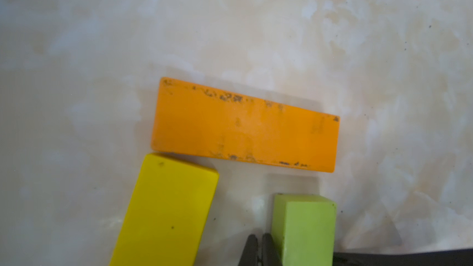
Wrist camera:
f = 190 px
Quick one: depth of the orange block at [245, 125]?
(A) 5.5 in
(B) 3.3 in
B

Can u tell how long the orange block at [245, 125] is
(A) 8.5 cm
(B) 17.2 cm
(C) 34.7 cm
A

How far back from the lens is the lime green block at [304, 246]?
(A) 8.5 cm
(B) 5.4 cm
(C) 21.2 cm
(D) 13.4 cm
A

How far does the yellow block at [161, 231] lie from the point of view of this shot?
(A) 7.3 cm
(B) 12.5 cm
A

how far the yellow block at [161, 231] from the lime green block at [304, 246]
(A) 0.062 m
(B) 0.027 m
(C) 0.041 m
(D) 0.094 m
A

